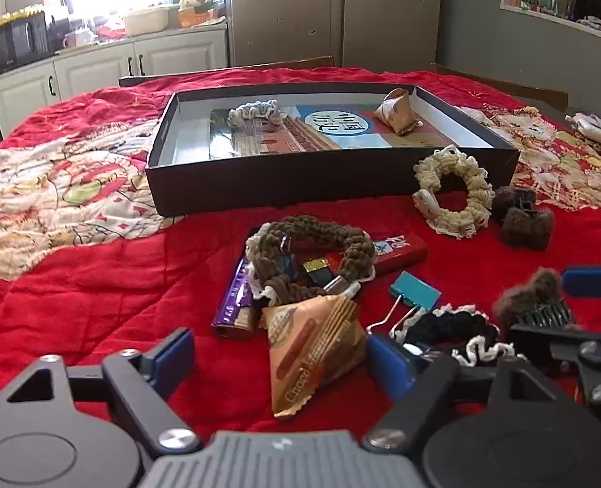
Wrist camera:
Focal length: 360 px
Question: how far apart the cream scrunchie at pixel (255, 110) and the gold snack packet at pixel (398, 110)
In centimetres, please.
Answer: About 15.8 cm

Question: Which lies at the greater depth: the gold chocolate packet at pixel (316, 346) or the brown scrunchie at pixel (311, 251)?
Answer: The brown scrunchie

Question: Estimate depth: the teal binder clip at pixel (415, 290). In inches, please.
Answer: About 7.6 in

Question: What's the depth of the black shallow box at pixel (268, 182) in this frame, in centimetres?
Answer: About 25.6 cm

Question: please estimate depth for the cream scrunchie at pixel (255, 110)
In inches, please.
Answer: About 13.7 in

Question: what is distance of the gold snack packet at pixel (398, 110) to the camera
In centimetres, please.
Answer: About 37.5 cm

